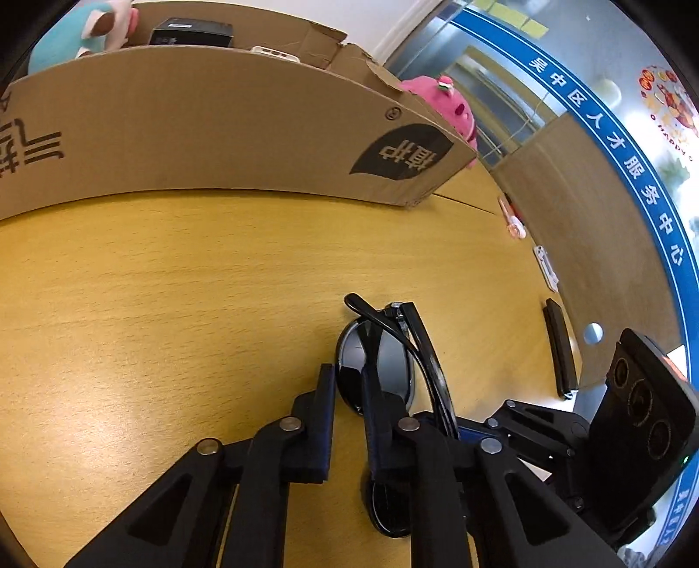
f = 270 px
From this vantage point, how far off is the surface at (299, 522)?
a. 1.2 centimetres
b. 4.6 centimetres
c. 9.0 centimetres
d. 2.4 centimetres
c

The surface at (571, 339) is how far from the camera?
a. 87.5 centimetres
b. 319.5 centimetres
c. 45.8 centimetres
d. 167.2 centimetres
c

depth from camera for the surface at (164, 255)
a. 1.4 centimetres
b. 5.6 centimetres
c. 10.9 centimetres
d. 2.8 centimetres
c

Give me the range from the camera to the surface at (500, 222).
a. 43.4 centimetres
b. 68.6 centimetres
a

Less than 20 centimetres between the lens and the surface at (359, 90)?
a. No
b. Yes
b

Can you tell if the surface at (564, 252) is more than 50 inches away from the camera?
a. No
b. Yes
a

